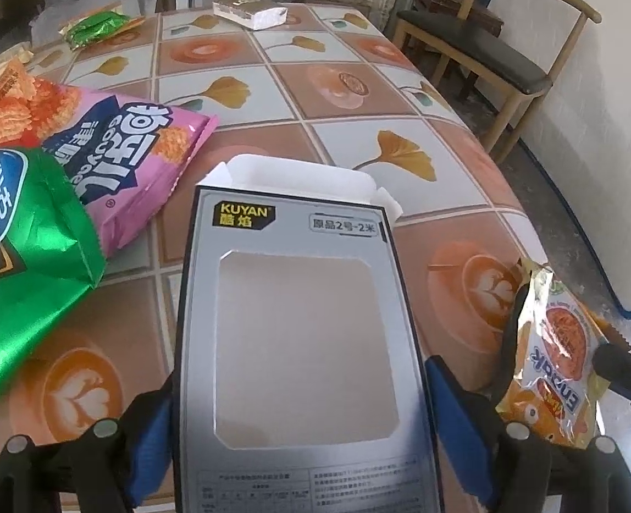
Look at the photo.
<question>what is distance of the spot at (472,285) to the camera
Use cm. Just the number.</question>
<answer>16.1</answer>
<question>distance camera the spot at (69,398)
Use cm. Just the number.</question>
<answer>10.0</answer>
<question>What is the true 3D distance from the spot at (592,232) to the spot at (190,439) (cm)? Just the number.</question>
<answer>136.0</answer>
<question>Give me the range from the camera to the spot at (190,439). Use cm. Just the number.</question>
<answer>8.0</answer>
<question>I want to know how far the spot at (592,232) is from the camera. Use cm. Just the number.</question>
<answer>93.0</answer>
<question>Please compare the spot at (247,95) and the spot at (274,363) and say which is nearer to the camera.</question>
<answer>spot at (274,363)</answer>
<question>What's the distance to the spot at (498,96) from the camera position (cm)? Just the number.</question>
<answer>126.4</answer>
